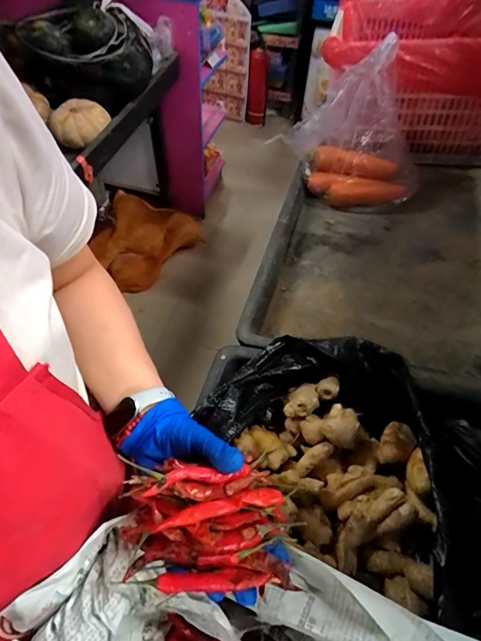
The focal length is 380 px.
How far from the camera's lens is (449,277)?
81.4 centimetres

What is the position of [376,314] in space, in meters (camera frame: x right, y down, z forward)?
(0.272, -0.012, 0.763)

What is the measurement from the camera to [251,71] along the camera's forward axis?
194.2 centimetres

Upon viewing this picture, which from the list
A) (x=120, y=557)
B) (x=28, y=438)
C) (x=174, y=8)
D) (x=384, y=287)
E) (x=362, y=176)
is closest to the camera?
(x=28, y=438)

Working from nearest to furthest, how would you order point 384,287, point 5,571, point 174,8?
1. point 5,571
2. point 384,287
3. point 174,8

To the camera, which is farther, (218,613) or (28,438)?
(218,613)

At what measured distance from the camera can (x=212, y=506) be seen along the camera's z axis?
26.6cm

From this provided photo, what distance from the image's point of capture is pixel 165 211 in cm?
165.6

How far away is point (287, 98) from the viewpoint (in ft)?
7.12

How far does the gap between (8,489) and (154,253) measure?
1.53 m

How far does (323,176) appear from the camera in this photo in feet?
3.09

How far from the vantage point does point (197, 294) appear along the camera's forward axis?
5.516 feet

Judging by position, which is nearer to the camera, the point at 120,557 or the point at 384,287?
the point at 120,557

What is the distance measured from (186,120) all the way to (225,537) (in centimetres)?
157.5

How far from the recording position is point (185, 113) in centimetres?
148.7

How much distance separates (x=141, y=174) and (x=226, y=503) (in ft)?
5.35

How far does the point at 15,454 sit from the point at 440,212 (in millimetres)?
1096

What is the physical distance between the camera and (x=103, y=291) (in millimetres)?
393

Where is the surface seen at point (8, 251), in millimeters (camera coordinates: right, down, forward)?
(-119, -35, 195)

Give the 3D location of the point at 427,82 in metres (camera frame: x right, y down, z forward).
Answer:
(0.480, -0.613, 0.979)

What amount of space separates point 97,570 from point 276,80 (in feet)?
7.67

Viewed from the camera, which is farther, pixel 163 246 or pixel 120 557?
pixel 163 246

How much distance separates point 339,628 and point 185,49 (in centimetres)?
150.2
